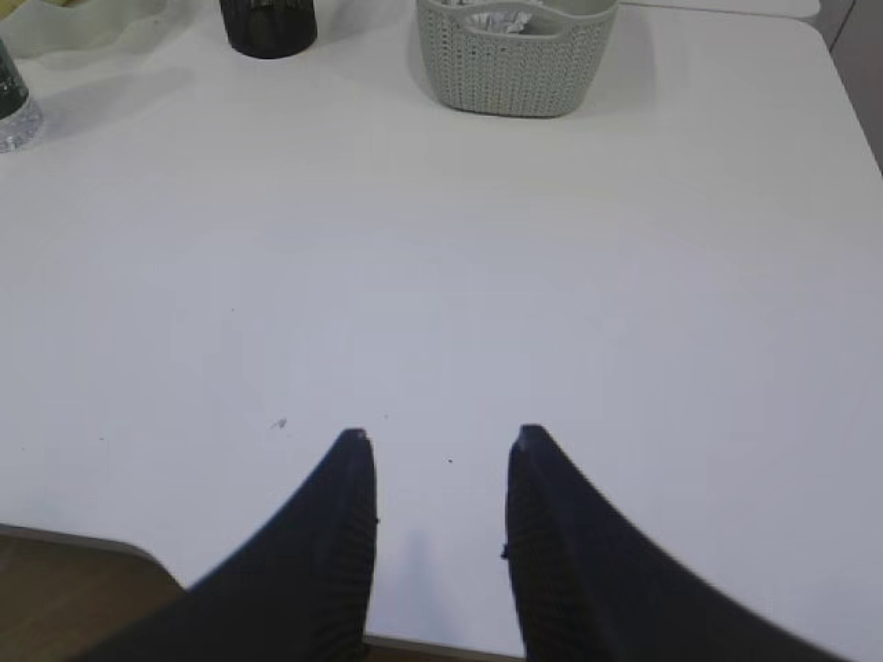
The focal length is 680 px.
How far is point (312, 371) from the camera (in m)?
0.39
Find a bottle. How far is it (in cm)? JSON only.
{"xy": [20, 111], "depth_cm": 50.1}
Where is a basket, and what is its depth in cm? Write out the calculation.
Position in the image: (534, 72)
Opposite edges: (424, 58), (600, 58)
Apparent size = 600 − 424 = 176 px
Real size ≈ 13.3 cm
Distance = focal length × real size ÷ apparent size = 680 × 13.3 ÷ 176 = 51.4 cm
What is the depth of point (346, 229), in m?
0.46
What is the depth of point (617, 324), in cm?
41.4
